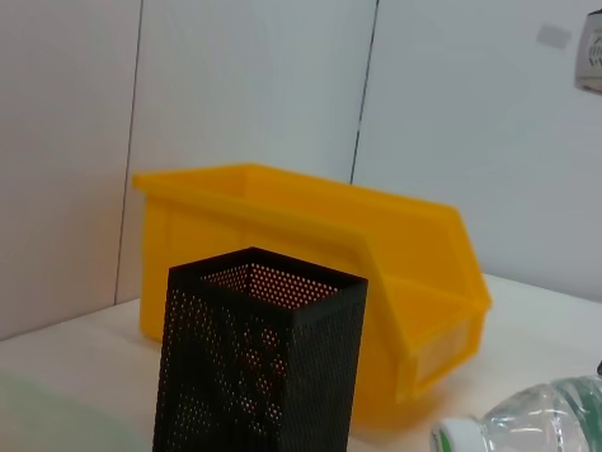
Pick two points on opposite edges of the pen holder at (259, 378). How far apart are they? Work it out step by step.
Actual span ≈ 9.4 cm
Edge pixels: (160, 360), (354, 379)
Apparent span = √((354 − 160)² + (379 − 360)²) = 195 px
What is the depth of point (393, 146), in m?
0.90
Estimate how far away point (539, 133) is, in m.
0.81
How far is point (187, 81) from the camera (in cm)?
63.3
